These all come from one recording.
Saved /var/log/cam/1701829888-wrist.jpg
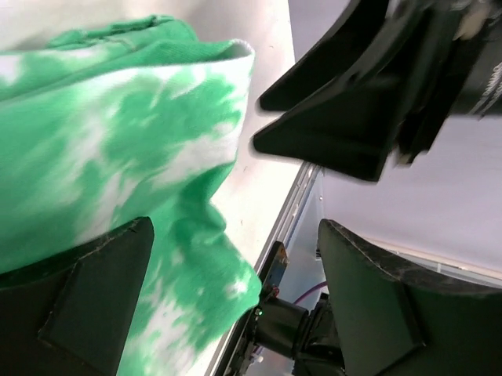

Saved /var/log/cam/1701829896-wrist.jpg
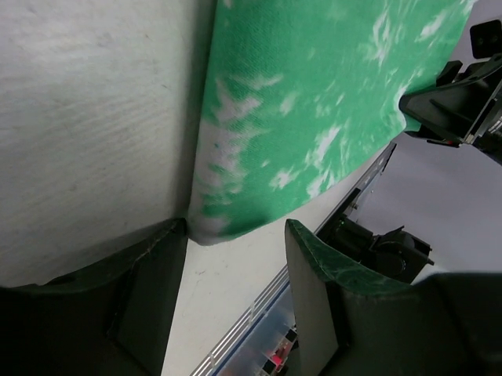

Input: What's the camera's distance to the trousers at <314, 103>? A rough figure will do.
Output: approximately 145 millimetres
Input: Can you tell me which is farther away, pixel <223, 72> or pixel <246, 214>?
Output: pixel <246, 214>
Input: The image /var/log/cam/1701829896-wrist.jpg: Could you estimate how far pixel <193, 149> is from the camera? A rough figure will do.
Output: approximately 131 millimetres
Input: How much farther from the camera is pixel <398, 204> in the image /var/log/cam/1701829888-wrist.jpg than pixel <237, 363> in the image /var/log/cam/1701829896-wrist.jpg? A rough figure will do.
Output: 75 millimetres
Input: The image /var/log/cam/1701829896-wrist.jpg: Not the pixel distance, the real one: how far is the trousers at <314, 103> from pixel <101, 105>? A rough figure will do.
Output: approximately 95 millimetres
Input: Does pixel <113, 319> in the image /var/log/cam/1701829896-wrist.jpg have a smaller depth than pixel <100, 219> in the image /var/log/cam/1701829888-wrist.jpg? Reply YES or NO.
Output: YES
